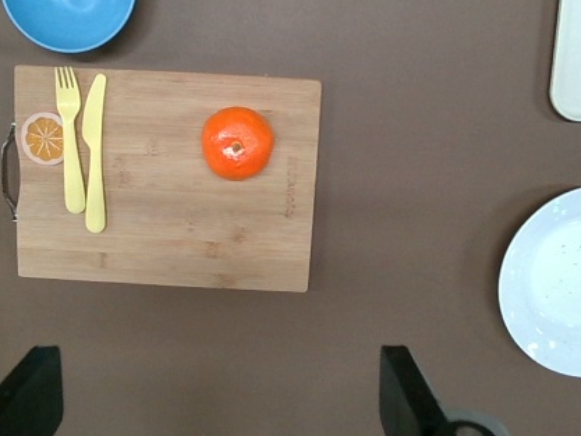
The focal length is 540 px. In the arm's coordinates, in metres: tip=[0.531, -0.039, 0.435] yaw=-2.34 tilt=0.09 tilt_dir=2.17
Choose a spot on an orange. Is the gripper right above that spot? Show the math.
Orange: pixel (237, 144)
Where the gripper would land: (253, 149)
Error right in the image ≈ -0.015 m
Error up in the image ≈ 0.006 m
Image right, in the arm's axes = (cos(yaw), sin(yaw)) = (cos(-2.34), sin(-2.34)) = (-0.696, -0.718)
Image up, in the arm's axes = (-sin(yaw), cos(yaw)) = (0.718, -0.696)
Move = error right * image right + error up * image up = -0.015 * (-0.696, -0.718) + 0.006 * (0.718, -0.696) = (0.015, 0.007) m
Target = tip + move = (0.531, -0.039) + (0.015, 0.007) = (0.546, -0.032) m
Distance to move = sqrt(0.015^2 + 0.007^2) = 0.017 m
Lined up (within 0.02 m)? 0.017 < 0.02, so yes
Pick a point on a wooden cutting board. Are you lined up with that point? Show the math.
Wooden cutting board: pixel (169, 219)
Where the gripper would land: (253, 149)
Error right in the image ≈ -0.097 m
Error up in the image ≈ -0.085 m
Image right, in the arm's axes = (cos(yaw), sin(yaw)) = (cos(-2.34), sin(-2.34)) = (-0.696, -0.718)
Image up, in the arm's axes = (-sin(yaw), cos(yaw)) = (0.718, -0.696)
Move = error right * image right + error up * image up = -0.097 * (-0.696, -0.718) + (-0.085) * (0.718, -0.696) = (0.006, 0.129) m
Target = tip + move = (0.531, -0.039) + (0.006, 0.129) = (0.537, 0.090) m
Distance to move = sqrt(0.006^2 + 0.129^2) = 0.129 m
Lined up (within 0.02 m)? 0.129 >= 0.02, so no
